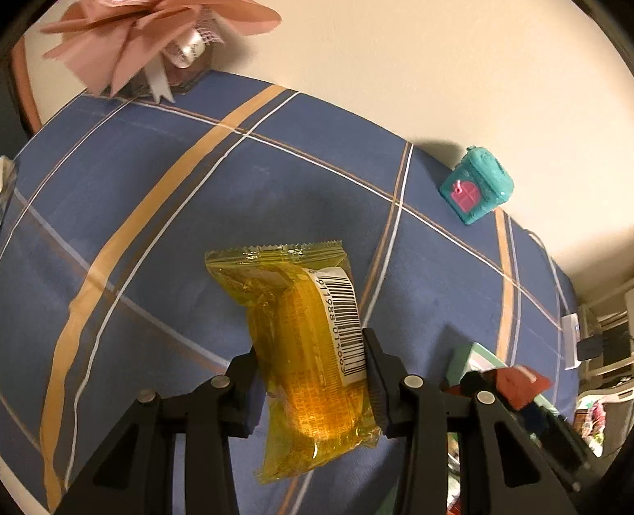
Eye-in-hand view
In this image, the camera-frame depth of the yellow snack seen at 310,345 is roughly 8.8 cm.
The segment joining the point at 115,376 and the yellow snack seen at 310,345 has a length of 17.3 cm.
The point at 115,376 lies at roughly 13.3 cm from the camera.
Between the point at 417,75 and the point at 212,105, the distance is 29.1 cm.
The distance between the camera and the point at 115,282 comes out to 16.3 cm.
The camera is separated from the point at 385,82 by 29.6 cm.
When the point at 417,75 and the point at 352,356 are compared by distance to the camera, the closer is the point at 352,356.
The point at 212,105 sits 28.2 cm from the camera.
